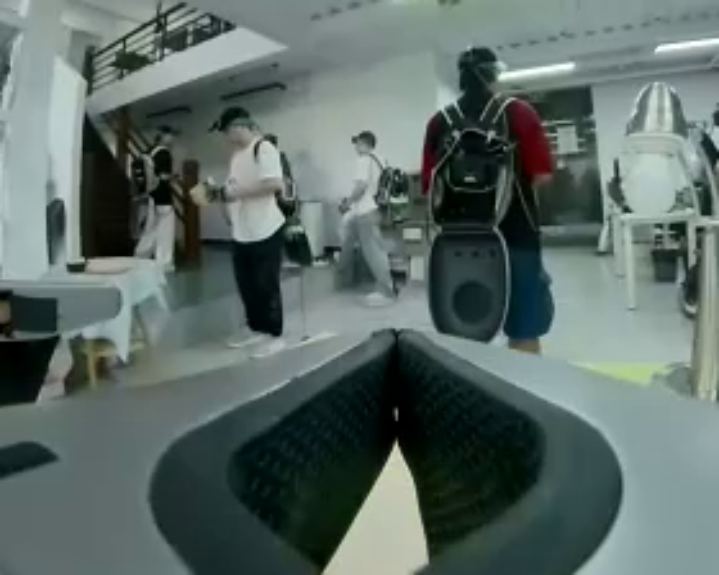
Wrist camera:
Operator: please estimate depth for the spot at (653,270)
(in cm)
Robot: 362.7 cm
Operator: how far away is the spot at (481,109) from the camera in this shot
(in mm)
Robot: 1369 mm
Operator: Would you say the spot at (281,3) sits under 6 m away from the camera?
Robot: Yes
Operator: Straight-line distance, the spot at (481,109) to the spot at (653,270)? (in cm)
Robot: 355.5 cm
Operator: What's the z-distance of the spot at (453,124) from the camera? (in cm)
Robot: 140.6 cm
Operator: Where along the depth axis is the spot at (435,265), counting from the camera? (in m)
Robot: 1.510 m
